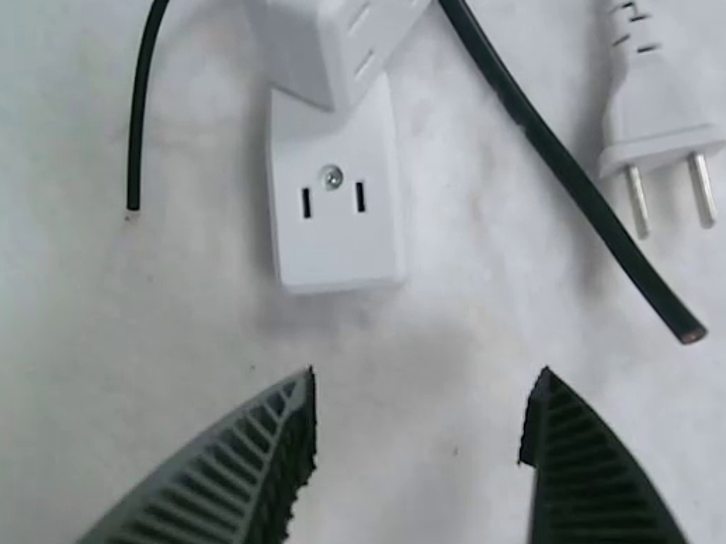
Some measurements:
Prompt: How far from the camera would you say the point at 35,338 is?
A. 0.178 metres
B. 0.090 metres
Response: A

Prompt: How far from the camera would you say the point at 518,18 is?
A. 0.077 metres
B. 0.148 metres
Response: B

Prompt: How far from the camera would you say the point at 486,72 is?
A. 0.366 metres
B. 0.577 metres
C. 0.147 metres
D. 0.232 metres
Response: C

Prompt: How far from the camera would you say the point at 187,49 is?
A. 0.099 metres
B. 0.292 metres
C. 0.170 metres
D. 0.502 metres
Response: C

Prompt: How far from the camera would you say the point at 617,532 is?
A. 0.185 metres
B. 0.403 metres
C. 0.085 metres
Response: C

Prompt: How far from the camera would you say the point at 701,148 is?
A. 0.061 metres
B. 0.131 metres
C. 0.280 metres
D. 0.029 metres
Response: B

